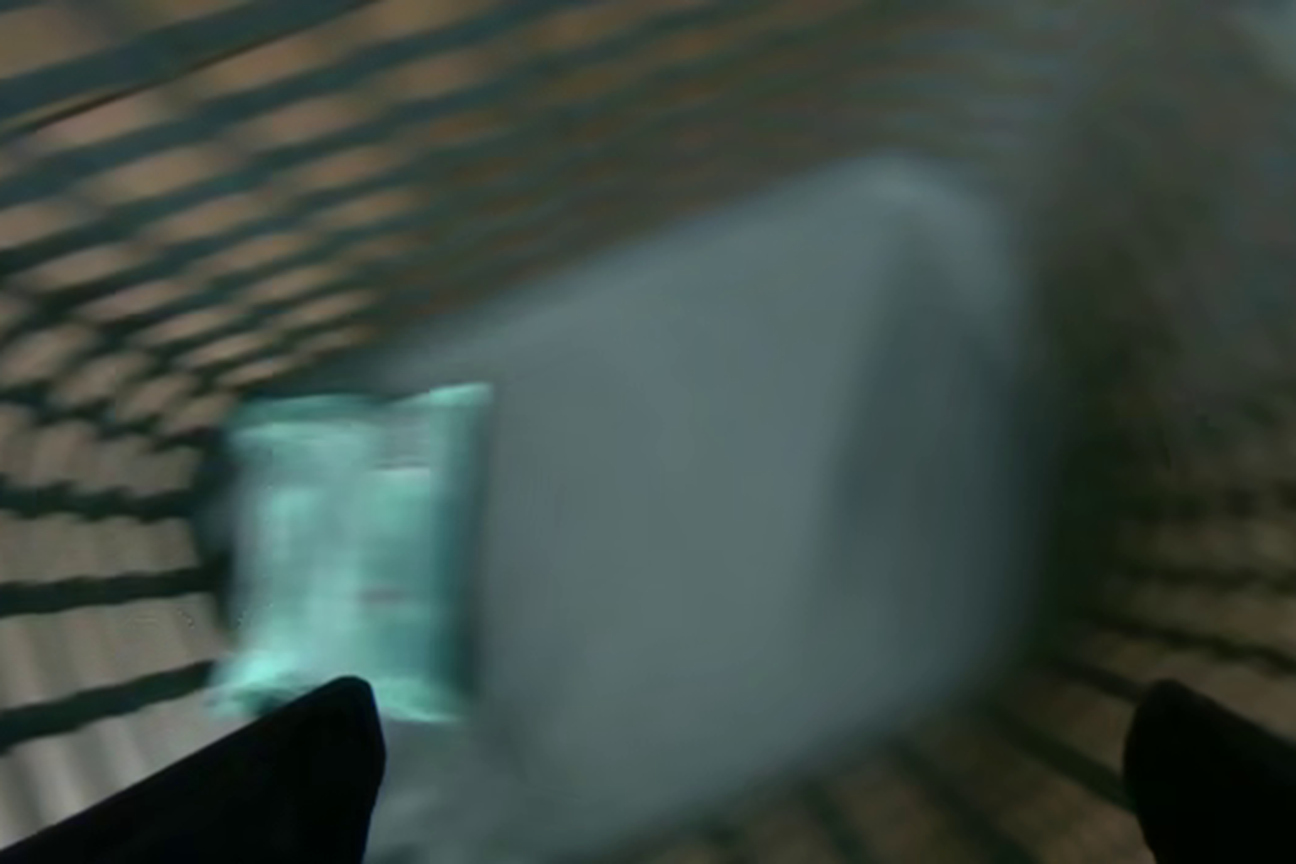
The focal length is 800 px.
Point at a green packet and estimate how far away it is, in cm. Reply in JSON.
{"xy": [354, 465], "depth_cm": 30.3}
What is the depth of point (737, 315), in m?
0.354
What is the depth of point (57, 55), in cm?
16.7
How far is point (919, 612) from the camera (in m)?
0.338
